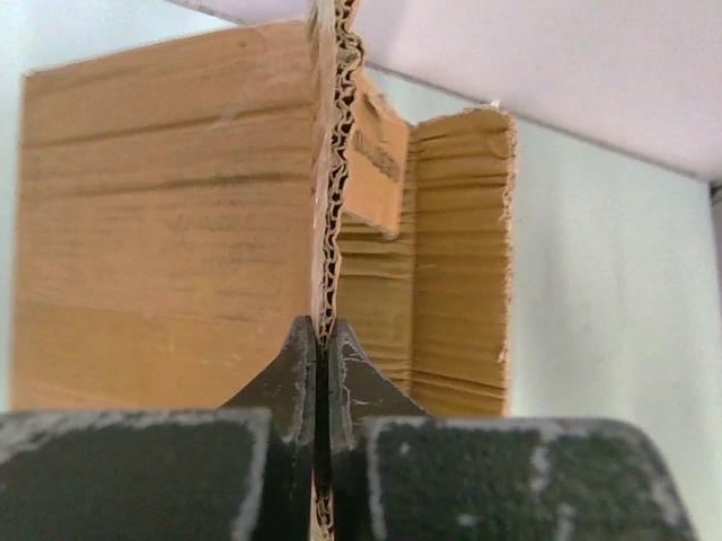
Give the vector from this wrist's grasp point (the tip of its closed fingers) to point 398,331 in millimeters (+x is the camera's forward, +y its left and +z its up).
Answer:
(148, -34, -19)

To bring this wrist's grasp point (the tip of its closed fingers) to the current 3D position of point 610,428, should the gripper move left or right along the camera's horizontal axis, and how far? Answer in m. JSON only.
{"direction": "right", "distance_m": 0.029}

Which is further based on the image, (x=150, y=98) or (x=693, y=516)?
(x=693, y=516)

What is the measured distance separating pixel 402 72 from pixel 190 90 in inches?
17.85

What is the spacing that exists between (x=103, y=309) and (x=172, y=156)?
0.246ft

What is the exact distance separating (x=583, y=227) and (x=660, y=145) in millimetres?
183

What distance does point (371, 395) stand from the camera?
0.283ft

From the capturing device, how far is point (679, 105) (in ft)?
2.065

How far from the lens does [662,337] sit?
688 mm

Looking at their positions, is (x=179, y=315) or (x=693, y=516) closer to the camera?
(x=179, y=315)

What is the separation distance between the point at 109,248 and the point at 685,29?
58.7 cm

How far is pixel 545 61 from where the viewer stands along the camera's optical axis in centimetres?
56.9

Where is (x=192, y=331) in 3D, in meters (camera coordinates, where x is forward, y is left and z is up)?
(0.195, 0.069, -0.025)

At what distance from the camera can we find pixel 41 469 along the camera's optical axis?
31 mm

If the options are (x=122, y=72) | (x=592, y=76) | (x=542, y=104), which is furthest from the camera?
(x=542, y=104)

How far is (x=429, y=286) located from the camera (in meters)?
0.298

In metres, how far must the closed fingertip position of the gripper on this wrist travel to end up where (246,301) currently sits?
0.051

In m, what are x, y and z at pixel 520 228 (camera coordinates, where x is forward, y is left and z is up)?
(0.630, -0.202, 0.054)

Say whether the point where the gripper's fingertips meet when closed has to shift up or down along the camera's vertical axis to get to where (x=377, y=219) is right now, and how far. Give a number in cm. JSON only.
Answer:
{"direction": "up", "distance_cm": 4.6}

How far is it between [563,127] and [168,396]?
665mm

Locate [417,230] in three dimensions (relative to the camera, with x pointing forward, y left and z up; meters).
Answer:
(0.300, -0.034, 0.024)

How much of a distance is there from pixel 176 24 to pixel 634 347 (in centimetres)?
68.6

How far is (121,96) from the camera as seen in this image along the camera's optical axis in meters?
0.209

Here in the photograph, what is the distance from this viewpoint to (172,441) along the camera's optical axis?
3.3cm

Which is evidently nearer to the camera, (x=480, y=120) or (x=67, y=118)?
(x=67, y=118)

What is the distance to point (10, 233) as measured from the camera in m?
0.401

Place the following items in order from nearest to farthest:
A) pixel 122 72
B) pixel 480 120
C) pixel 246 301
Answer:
1. pixel 246 301
2. pixel 122 72
3. pixel 480 120
